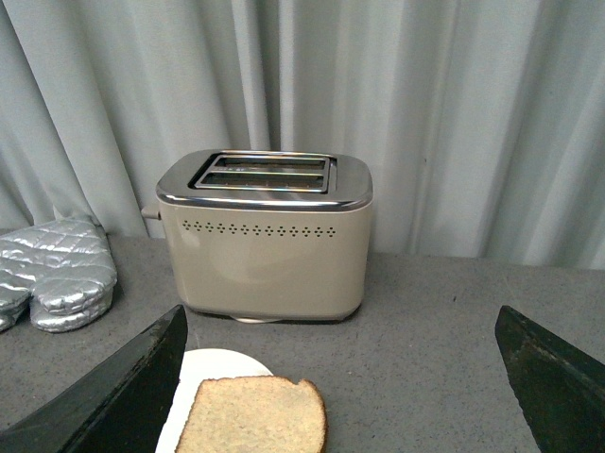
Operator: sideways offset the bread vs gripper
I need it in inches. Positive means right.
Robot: -1.7
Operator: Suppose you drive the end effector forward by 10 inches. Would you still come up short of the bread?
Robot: no
